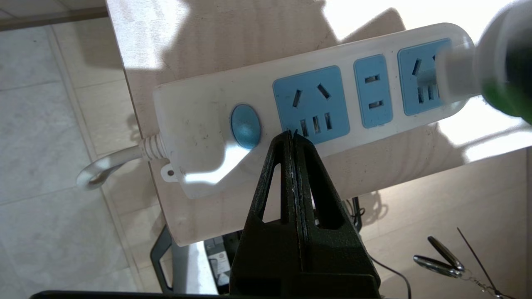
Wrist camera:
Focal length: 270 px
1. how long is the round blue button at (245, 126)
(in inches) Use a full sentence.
The true length of the round blue button at (245, 126), not its pixel size, is 0.8 inches.
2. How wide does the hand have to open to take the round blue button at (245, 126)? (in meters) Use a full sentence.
The width across the round blue button at (245, 126) works out to 0.013 meters.
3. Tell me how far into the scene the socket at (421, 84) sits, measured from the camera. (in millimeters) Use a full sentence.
In this image, the depth of the socket at (421, 84) is roughly 136 millimeters.
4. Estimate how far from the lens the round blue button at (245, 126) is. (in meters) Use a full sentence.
From the viewpoint of this photo, the round blue button at (245, 126) is 0.119 meters away.
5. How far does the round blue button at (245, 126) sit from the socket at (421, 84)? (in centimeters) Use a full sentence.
The distance from the socket at (421, 84) to the round blue button at (245, 126) is 9.3 centimeters.
